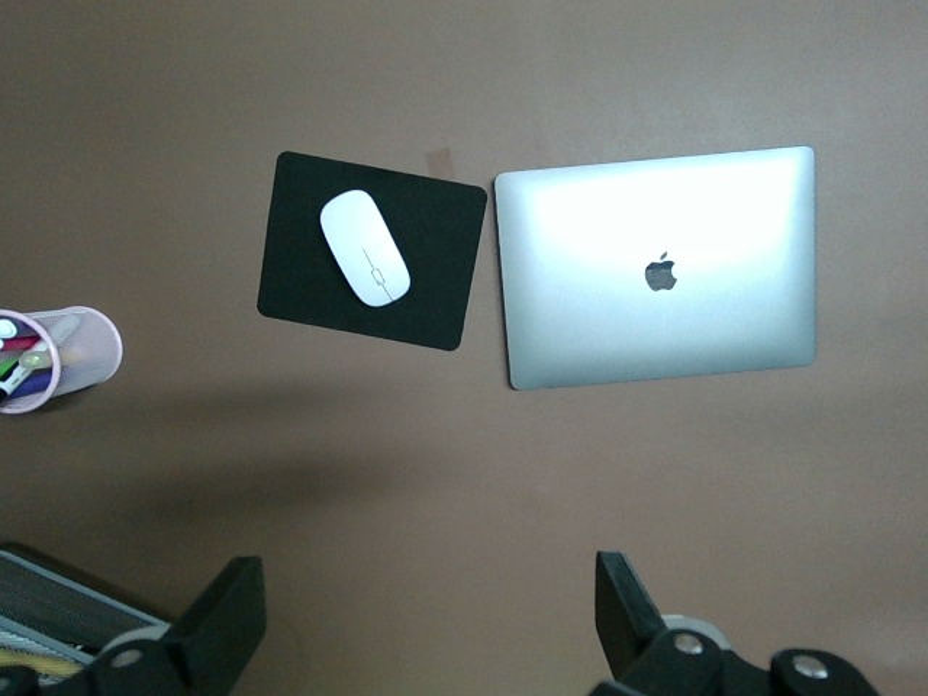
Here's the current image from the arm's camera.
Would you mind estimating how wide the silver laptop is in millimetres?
208 mm
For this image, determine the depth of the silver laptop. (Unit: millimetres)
542 mm
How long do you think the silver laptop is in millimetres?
301 mm
